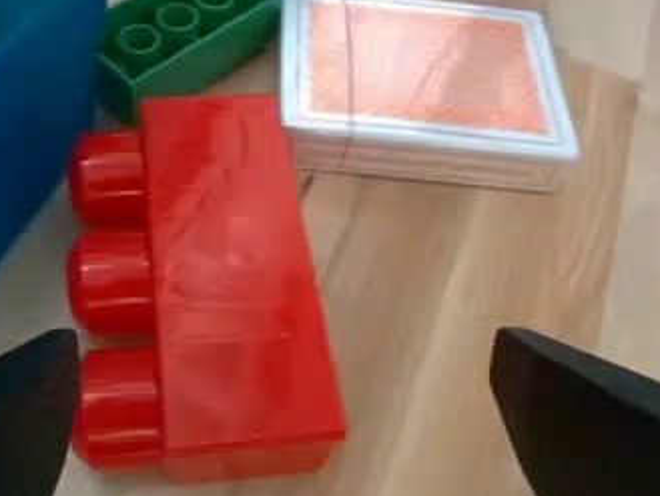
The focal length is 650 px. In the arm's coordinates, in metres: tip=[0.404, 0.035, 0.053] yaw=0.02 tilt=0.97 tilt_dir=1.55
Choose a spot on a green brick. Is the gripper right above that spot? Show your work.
Green brick: pixel (189, 27)
Going straight down, the gripper lands at: (278, 421)
Gap right in the image ≈ -0.024 m
Gap up in the image ≈ 0.128 m
Image right, in the arm's axes = (cos(yaw), sin(yaw)) = (cos(0.02), sin(0.02)) = (1.000, 0.020)
Image up, in the arm's axes = (-sin(yaw), cos(yaw)) = (-0.020, 1.000)
Move = gap right · image right + gap up · image up = -0.024 · (1.000, 0.020) + 0.128 · (-0.020, 1.000) = (-0.027, 0.128) m
Target = tip + move = (0.404, 0.035) + (-0.027, 0.128) = (0.377, 0.163) m
Length of the move = √((-0.027)² + 0.128²) = 0.131 m
Lined up (within 0.02 m)? 0.131 ≥ 0.02, so no
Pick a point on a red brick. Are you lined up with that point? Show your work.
Red brick: pixel (201, 342)
Going straight down, the gripper lands at: (278, 421)
Gap right in the image ≈ -0.017 m
Gap up in the image ≈ 0.016 m
Image right, in the arm's axes = (cos(yaw), sin(yaw)) = (cos(0.02), sin(0.02)) = (1.000, 0.020)
Image up, in the arm's axes = (-sin(yaw), cos(yaw)) = (-0.020, 1.000)
Move = gap right · image right + gap up · image up = -0.017 · (1.000, 0.020) + 0.016 · (-0.020, 1.000) = (-0.017, 0.016) m
Target = tip + move = (0.404, 0.035) + (-0.017, 0.016) = (0.387, 0.051) m
Length of the move = √((-0.017)² + 0.016²) = 0.023 m
Lined up (within 0.02 m)? 0.023 ≥ 0.02, so no
